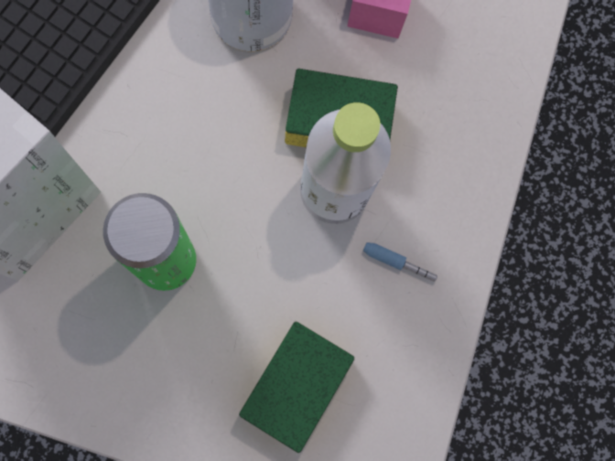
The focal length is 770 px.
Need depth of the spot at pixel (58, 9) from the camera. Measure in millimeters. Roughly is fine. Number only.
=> 676
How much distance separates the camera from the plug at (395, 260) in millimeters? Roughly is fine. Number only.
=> 651
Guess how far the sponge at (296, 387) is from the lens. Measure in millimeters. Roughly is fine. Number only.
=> 609
